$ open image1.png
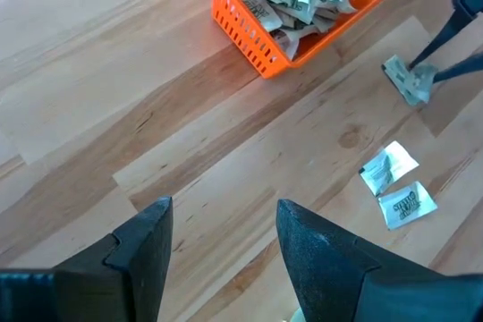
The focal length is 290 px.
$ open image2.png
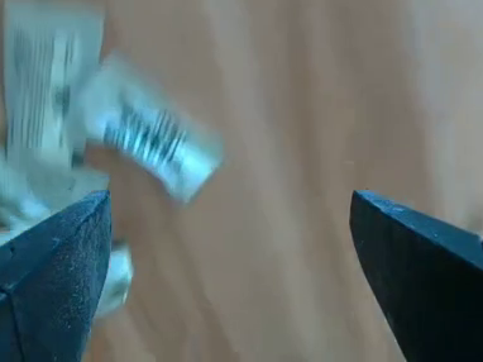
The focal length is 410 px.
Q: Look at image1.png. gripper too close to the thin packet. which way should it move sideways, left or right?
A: Left
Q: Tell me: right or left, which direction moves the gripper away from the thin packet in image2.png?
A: Right
